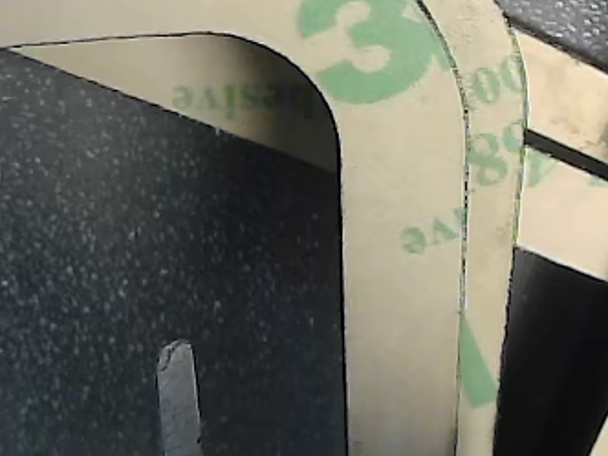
- How much distance separates the camera from the spot at pixel x=118, y=387? Report lengths in mm.
- about 158 mm
- Estimate depth: the spot at pixel x=156, y=246. Report lengths in mm.
- about 149 mm
- The spot at pixel x=409, y=83 or the spot at pixel x=228, y=217, farther from camera?
- the spot at pixel x=228, y=217
- Looking at this photo, what's the depth of the spot at pixel x=295, y=400? Report lengths in mm.
- about 160 mm
- Work out how far the spot at pixel x=401, y=332 is from the camera's viewpoint. Report lengths in mm.
- about 116 mm
- distance camera the spot at pixel x=286, y=218
Report lengths in mm.
- about 147 mm
- what's the real distance the spot at pixel x=409, y=83 to the spot at pixel x=118, y=387
Report lengths in mm.
- about 71 mm
